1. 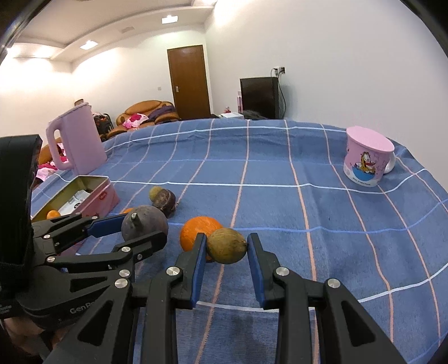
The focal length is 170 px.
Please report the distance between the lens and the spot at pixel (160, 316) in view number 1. 4.5cm
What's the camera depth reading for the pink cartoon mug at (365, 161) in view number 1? 21.6cm
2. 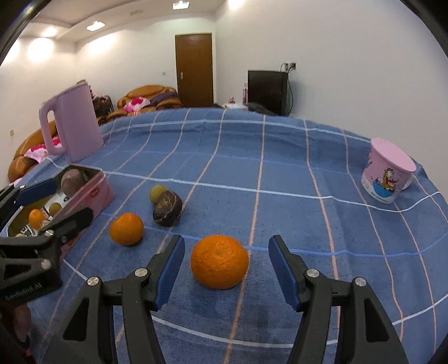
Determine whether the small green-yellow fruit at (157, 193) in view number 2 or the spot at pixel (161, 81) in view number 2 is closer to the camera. The small green-yellow fruit at (157, 193) in view number 2
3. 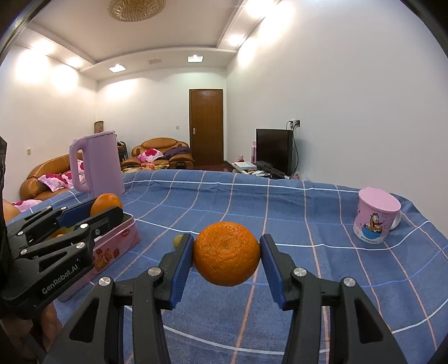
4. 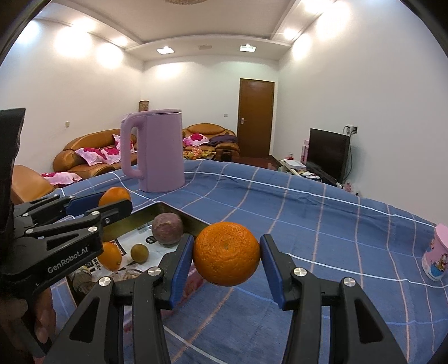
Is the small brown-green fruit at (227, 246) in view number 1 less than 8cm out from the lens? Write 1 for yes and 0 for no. 0
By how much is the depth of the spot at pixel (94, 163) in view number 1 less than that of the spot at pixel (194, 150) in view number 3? 393.7cm
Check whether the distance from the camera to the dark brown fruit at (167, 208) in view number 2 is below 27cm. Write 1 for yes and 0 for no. 1
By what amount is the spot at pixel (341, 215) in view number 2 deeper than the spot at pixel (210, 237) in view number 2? 4.6cm
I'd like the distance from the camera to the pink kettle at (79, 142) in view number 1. 37.6cm
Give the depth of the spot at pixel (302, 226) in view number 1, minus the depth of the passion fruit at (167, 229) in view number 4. -4.7cm
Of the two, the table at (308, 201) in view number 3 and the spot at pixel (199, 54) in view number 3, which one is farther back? The spot at pixel (199, 54) in view number 3
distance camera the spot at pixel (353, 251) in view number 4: 22.5cm
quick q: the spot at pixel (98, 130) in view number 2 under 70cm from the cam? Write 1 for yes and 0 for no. 1
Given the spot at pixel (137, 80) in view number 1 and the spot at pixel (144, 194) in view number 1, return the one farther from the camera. The spot at pixel (137, 80) in view number 1
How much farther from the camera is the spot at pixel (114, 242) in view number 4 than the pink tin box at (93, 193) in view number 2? 3.5cm
